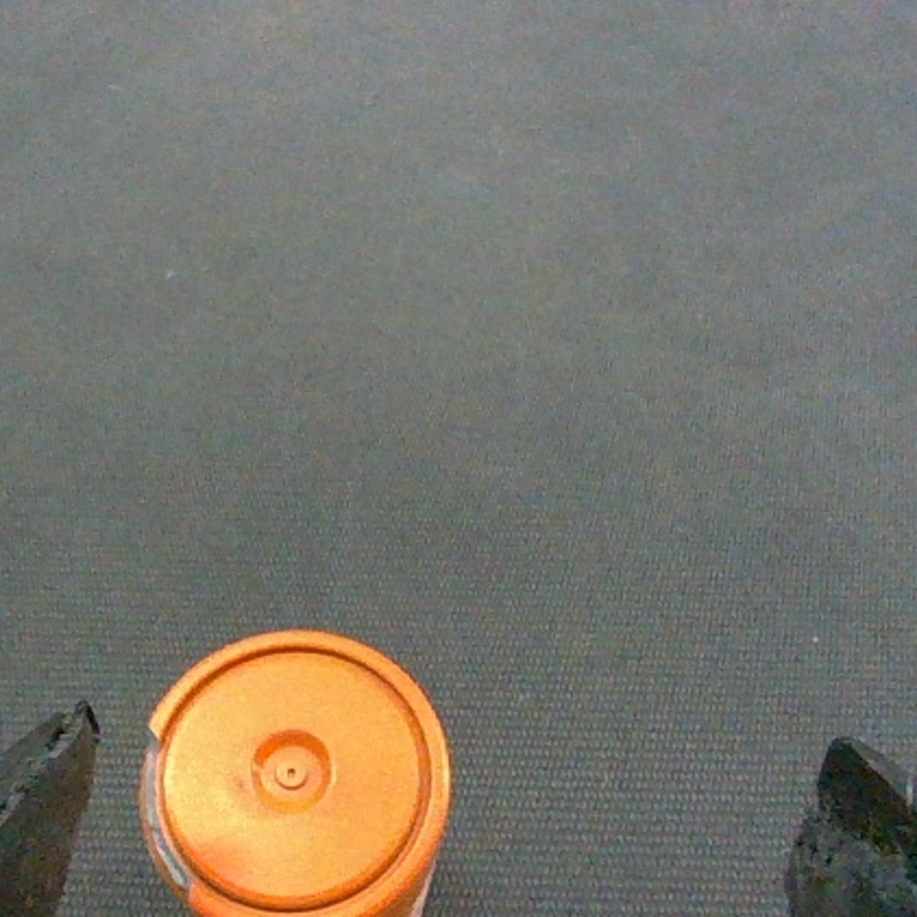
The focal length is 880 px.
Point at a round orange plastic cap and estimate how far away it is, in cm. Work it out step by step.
Position in the image: (297, 761)
Opposite edges: (177, 841), (408, 702)
Apparent size = √((408 − 177)² + (841 − 702)²) = 270 px
Physical size ≈ 3.9 cm
Distance = focal length × physical size ÷ apparent size = 880 × 3.9 ÷ 270 = 12.7 cm
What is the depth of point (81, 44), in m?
0.465
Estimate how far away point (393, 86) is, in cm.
43.1
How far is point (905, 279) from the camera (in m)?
0.330
